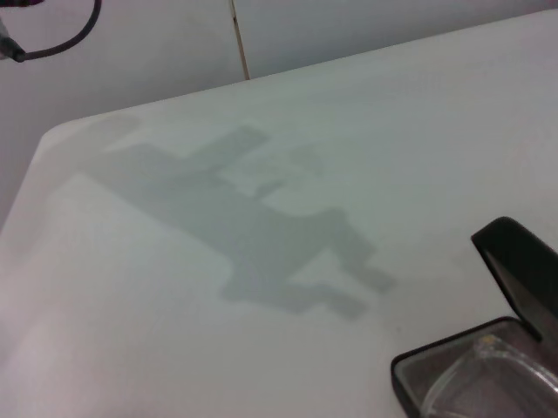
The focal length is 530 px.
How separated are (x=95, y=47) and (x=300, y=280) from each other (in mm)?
385

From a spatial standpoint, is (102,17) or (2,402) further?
(102,17)

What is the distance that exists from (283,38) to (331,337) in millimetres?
406

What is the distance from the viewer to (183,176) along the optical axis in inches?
17.09

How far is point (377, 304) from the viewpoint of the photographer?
0.922 ft

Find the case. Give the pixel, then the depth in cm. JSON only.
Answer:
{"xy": [410, 367], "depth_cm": 22.9}

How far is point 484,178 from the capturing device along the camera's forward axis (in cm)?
35.8

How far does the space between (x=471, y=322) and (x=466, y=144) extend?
0.591 feet

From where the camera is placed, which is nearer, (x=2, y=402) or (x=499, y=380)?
(x=499, y=380)

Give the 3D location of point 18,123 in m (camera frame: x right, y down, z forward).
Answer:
(-0.291, -0.096, 0.584)

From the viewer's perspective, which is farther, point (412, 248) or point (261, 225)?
point (261, 225)

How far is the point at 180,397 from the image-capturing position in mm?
255

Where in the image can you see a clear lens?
(497, 383)

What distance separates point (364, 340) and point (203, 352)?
3.28 inches

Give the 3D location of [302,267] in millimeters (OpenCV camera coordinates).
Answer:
(11, 34, 315)

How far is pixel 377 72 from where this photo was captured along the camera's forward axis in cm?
54.0

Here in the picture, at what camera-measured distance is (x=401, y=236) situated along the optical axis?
12.70 inches

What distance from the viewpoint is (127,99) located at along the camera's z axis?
593 mm

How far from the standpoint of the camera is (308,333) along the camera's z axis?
27.2 centimetres
